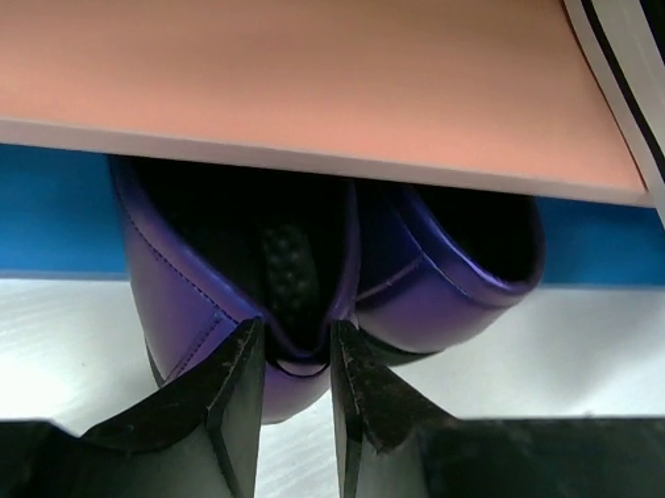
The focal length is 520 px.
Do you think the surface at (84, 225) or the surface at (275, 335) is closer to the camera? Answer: The surface at (275, 335)
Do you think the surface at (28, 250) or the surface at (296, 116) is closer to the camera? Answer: The surface at (296, 116)
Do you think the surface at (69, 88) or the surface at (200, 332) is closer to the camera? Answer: The surface at (69, 88)
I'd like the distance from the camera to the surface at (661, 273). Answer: Approximately 373 mm
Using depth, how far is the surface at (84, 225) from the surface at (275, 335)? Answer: Approximately 148 mm
